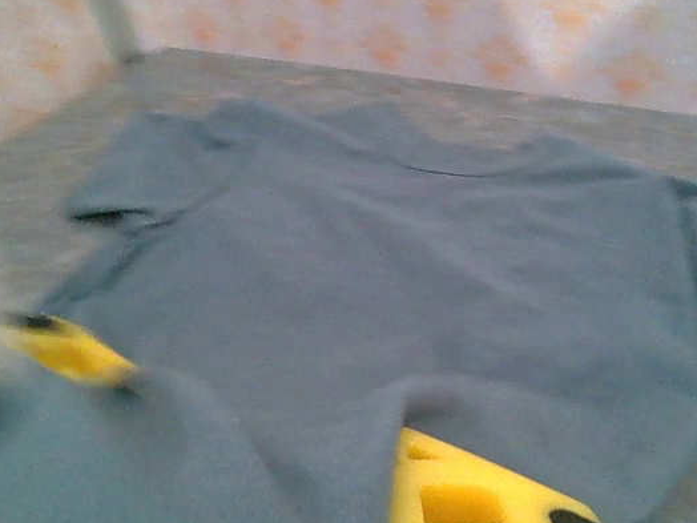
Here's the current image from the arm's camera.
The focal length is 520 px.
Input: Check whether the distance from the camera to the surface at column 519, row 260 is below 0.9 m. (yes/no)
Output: Yes
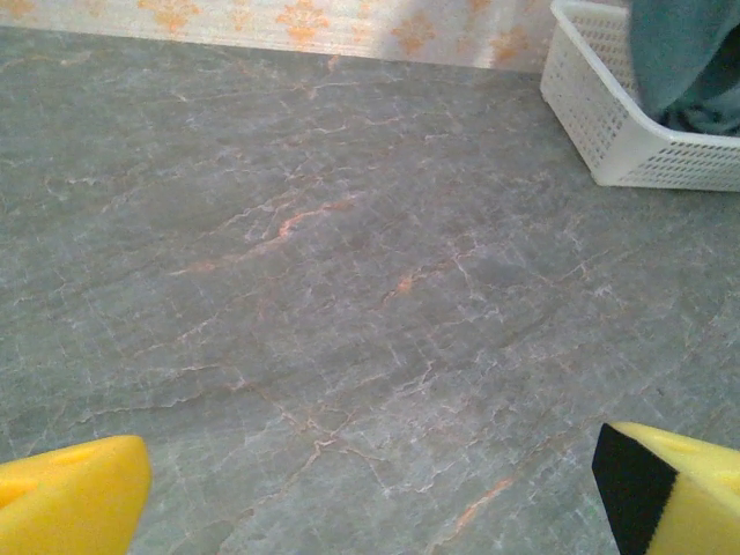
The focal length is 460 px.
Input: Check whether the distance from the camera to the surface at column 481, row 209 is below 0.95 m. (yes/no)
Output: Yes
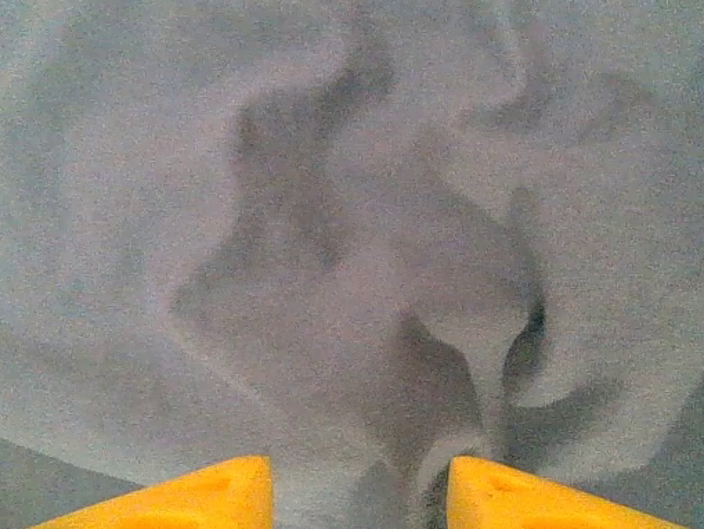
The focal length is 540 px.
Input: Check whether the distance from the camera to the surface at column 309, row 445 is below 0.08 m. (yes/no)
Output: No
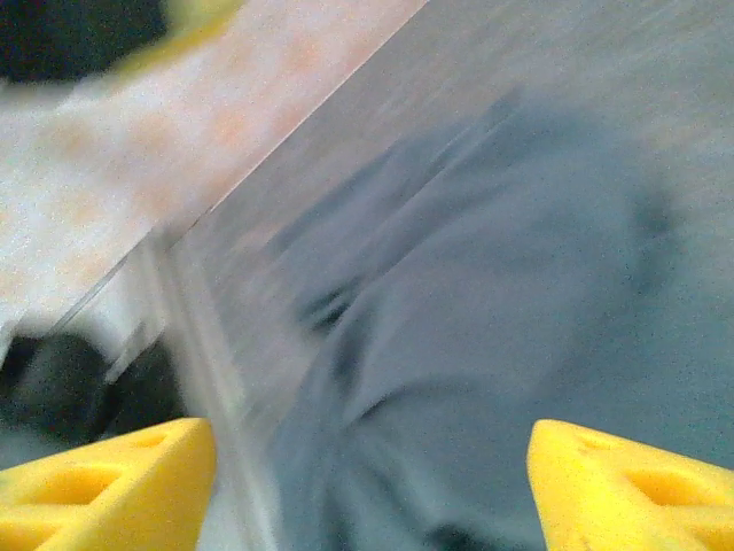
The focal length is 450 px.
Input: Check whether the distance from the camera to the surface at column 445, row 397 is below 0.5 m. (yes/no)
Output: Yes
